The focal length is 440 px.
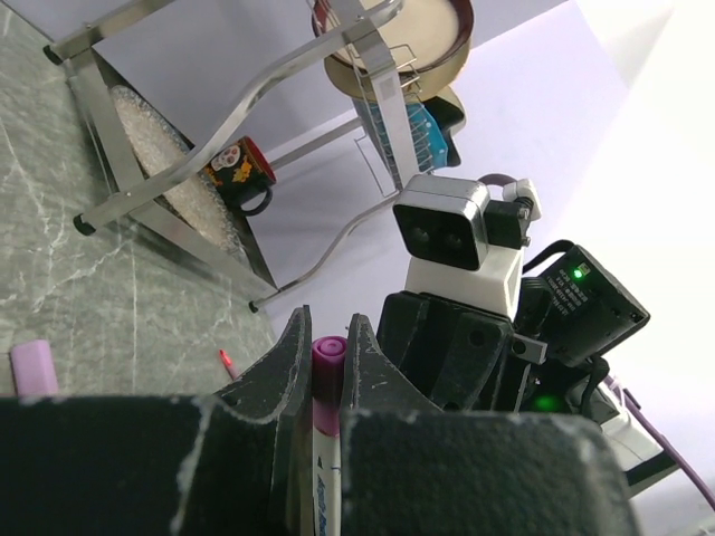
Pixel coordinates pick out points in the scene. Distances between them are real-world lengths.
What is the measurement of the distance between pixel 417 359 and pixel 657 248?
2.696ft

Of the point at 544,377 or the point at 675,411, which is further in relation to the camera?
the point at 675,411

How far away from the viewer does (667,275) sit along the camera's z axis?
0.810 meters

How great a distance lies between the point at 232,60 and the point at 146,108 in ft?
0.557

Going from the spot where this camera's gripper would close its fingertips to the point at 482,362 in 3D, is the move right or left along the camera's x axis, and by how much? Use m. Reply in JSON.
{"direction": "right", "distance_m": 0.059}

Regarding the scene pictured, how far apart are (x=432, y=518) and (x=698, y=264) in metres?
1.002

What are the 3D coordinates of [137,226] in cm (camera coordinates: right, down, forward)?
(-28.1, -5.8, 56.0)

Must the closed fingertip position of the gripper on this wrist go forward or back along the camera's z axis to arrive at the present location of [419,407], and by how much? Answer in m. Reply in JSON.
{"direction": "back", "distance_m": 0.069}

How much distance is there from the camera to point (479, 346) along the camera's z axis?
188 millimetres

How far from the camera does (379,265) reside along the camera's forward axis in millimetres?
908

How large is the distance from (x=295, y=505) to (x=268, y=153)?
0.982 metres

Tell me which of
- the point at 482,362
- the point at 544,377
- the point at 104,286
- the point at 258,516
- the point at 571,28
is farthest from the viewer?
the point at 571,28

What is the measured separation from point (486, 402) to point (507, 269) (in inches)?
2.44

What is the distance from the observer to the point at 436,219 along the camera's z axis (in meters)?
0.202

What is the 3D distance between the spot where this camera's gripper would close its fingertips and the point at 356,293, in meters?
0.757

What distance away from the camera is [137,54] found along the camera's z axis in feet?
2.145

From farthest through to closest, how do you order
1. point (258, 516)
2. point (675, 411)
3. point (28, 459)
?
point (675, 411) > point (258, 516) > point (28, 459)

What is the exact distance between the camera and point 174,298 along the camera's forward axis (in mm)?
567

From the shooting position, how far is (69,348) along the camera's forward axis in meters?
0.367

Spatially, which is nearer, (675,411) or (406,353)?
(406,353)

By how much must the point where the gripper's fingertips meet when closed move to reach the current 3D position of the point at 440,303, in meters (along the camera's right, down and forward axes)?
(0.047, -0.002, 0.061)

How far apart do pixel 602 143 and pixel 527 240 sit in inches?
32.50

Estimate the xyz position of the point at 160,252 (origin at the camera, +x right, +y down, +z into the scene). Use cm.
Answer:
(-26.3, -2.4, 58.5)

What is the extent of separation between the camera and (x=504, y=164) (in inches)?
35.42

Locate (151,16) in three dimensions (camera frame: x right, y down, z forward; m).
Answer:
(-0.293, -0.365, 0.620)

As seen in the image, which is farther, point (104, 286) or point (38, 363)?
point (104, 286)

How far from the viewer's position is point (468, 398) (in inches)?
7.14
